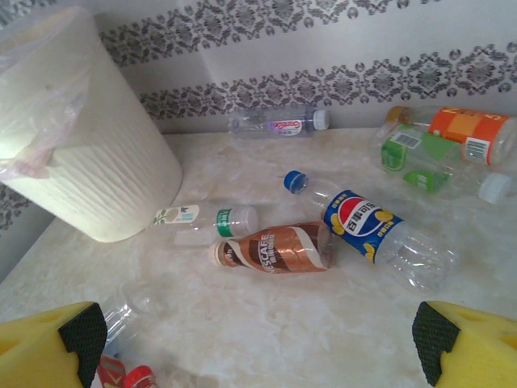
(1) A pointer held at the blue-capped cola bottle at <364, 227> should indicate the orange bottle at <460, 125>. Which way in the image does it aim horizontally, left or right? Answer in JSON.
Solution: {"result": "right"}
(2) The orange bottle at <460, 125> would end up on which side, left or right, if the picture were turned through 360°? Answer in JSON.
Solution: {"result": "right"}
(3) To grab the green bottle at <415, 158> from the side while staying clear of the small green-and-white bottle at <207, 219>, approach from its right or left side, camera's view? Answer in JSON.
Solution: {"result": "right"}
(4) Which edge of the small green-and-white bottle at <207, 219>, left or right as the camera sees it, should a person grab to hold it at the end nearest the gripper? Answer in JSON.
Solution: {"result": "right"}
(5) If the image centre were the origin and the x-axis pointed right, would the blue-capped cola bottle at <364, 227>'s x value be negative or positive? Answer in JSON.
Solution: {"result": "positive"}
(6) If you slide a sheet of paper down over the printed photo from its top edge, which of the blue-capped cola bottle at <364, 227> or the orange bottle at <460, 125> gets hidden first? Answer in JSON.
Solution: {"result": "the orange bottle"}
